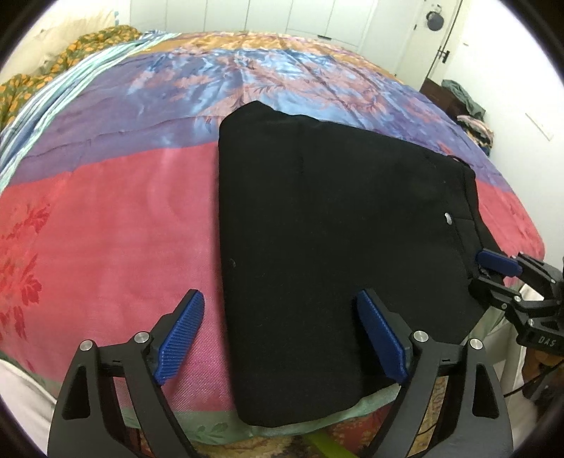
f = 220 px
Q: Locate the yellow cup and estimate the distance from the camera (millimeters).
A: There isn't a yellow cup in this view.
Q: How far from the camera would you say the black pants at <317, 229> is?
A: 129 millimetres
Q: At which pixel can you see the bed, and how far away, in millimeters?
A: <105, 218>, 146 millimetres
Q: Give me the depth of the spot at pixel <238, 350>.
A: 91 millimetres
Q: Am I right that the spot at pixel <402, 162> is closer to the camera than the spot at pixel <197, 82>, or not?
A: yes
